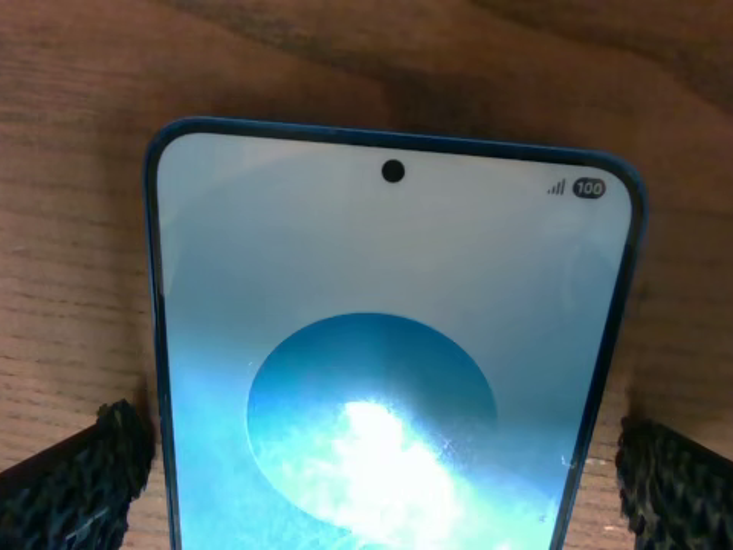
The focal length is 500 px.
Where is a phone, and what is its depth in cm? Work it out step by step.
Position in the image: (391, 268)
Edges: (156, 333), (616, 333)
Size in the image = 616 - 156 = 460 px
True size ≈ 7.7 cm
Distance = focal length * true size / size in the image = 500 * 7.7 / 460 = 8.4 cm
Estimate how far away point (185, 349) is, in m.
0.084
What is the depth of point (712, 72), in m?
0.074
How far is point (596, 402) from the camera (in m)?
0.087
